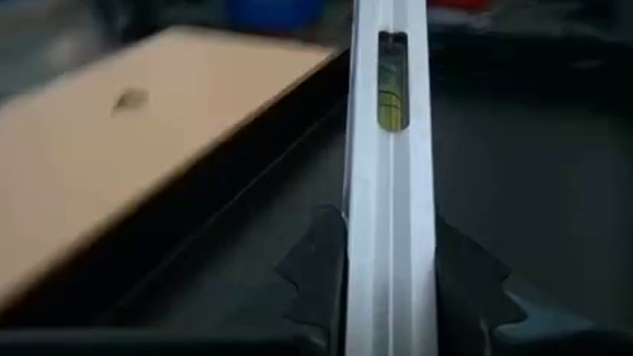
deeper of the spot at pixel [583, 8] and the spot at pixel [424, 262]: the spot at pixel [583, 8]
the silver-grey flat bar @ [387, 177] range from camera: 3.7 inches
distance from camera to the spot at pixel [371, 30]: 4.4 inches
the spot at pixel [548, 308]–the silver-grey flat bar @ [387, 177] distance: 1.5 inches
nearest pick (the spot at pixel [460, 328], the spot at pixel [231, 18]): the spot at pixel [460, 328]
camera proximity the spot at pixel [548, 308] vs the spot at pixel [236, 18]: the spot at pixel [548, 308]
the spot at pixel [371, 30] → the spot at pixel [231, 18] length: 135.4 inches
